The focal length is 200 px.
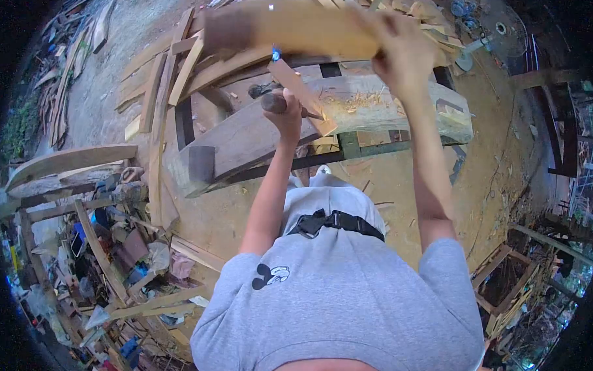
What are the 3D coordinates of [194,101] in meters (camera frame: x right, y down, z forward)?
(-0.733, -0.610, 1.222)

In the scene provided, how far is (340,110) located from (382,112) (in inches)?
5.25

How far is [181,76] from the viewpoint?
1.714 ft

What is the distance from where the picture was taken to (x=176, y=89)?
1.741ft

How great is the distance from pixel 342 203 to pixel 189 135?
57.8cm

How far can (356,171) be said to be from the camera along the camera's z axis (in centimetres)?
128.6

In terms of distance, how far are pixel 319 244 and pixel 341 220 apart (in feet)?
0.262

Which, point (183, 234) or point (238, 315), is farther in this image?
point (183, 234)

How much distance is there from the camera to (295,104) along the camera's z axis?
13.31 inches

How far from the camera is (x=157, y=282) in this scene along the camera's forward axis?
109.3cm

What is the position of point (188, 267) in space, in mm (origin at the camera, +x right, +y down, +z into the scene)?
(-814, 600, 1260)

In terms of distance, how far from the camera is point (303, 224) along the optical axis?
35.7 centimetres

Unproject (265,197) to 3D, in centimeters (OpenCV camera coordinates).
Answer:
(-5.7, 2.3, 37.0)

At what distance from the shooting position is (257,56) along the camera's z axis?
0.549 m

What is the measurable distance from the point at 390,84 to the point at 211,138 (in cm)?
48.0

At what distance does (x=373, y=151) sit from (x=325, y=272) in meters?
0.503

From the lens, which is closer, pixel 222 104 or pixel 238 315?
pixel 238 315

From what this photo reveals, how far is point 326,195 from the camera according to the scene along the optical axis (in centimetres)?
42.2

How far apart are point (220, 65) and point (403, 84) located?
598 millimetres

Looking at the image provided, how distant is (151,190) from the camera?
555 millimetres
